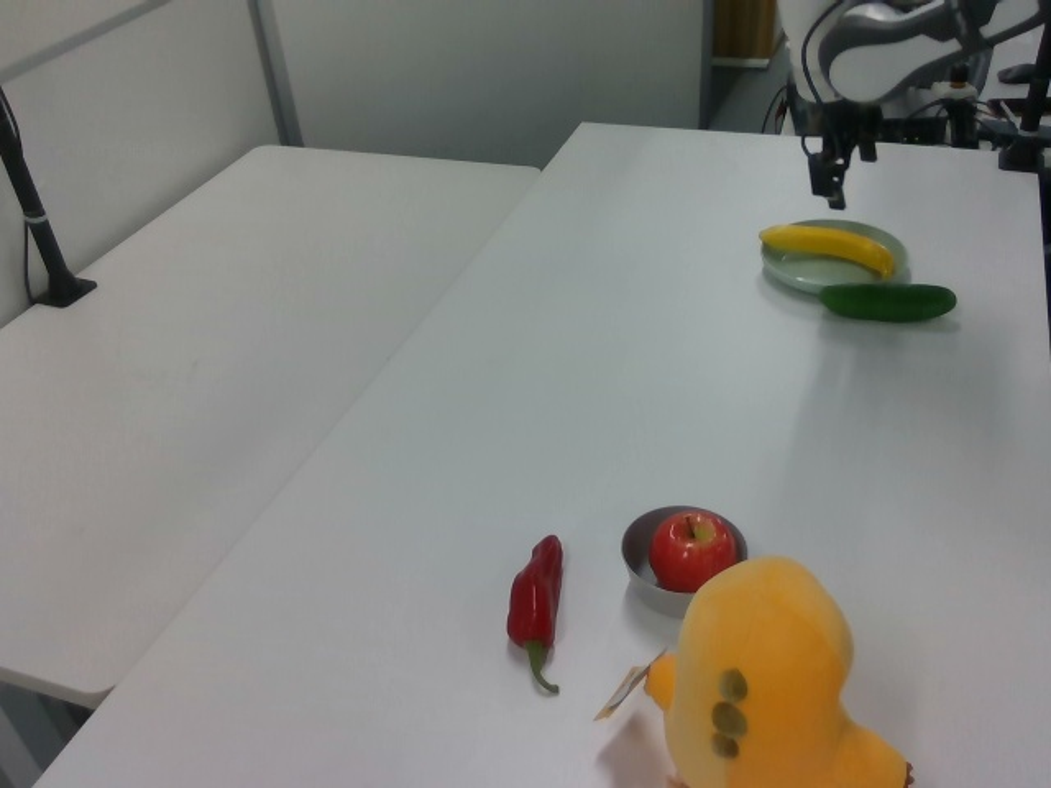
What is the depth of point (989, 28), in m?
0.95
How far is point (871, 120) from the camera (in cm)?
132.0
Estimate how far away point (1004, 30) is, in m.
0.95
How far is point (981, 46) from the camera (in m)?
0.97
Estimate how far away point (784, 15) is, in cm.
113.4
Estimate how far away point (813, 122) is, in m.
1.25
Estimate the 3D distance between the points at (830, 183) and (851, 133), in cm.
7.2
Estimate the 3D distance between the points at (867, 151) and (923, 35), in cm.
36.3
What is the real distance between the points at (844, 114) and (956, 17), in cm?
25.7
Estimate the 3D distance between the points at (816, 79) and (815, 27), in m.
0.07
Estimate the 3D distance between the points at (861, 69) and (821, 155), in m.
0.22
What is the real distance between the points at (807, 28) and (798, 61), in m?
0.05
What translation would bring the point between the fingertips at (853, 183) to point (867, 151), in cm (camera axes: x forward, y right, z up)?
0.1, 2.0, 4.2
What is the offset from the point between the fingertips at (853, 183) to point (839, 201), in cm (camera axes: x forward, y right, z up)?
-3.2, -2.8, -3.0
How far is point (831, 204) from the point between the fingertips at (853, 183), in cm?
5.6
